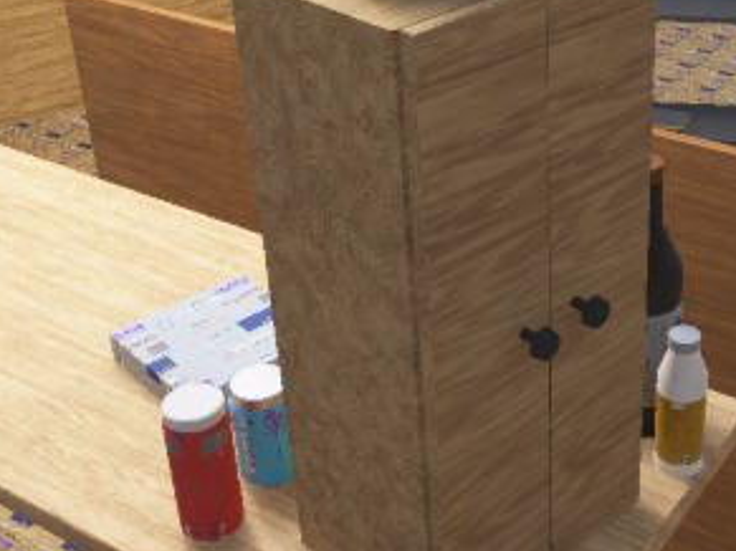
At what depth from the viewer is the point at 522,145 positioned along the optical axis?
35.78 inches

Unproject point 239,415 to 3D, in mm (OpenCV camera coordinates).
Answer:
(-121, 133, 1246)

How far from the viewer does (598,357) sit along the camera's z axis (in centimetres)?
108.1

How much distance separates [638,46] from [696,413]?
0.412m

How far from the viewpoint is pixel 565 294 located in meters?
1.014

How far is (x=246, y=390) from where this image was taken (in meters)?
1.244

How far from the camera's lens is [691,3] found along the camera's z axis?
2.179 m

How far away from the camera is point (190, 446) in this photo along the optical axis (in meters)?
1.168

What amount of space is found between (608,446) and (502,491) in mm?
141

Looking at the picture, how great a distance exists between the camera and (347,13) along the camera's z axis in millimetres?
835

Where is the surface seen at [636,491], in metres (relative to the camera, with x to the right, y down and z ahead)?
(0.256, 0.206, 1.211)

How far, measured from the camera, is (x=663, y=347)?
4.084ft

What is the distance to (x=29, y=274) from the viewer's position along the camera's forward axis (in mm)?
1676

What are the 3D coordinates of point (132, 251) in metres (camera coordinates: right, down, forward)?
(-0.305, -0.033, 1.704)
